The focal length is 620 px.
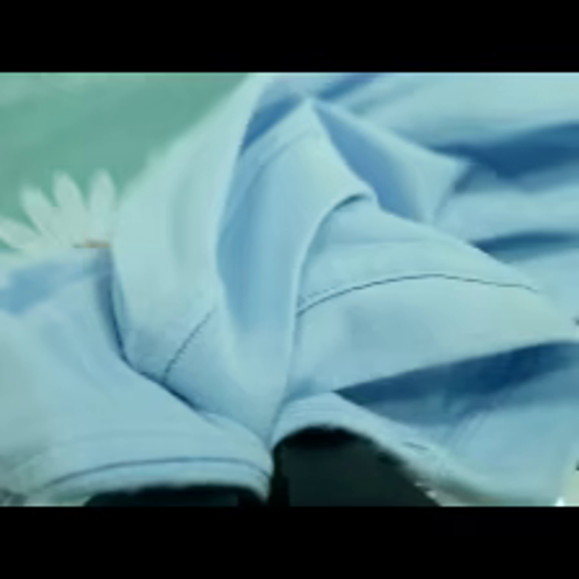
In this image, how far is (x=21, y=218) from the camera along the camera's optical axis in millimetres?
324

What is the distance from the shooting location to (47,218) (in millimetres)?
329

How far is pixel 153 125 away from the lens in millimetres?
350

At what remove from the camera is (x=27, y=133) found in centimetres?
32.7

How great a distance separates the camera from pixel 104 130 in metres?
0.341

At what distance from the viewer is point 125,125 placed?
1.131 ft

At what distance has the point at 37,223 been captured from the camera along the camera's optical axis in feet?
1.073

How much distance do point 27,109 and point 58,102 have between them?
0.054ft

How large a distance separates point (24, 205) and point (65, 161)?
0.032 metres

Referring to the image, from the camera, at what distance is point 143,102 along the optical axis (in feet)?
1.143

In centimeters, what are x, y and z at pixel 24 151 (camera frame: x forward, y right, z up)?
(32.6, -12.9, 7.8)

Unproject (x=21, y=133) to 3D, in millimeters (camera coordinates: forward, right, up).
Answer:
(326, -130, 88)

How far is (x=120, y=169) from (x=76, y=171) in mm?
23

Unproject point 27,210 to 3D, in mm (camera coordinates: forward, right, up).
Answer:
(325, -127, 47)

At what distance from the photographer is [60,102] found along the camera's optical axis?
0.333m

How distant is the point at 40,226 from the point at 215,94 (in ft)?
0.414
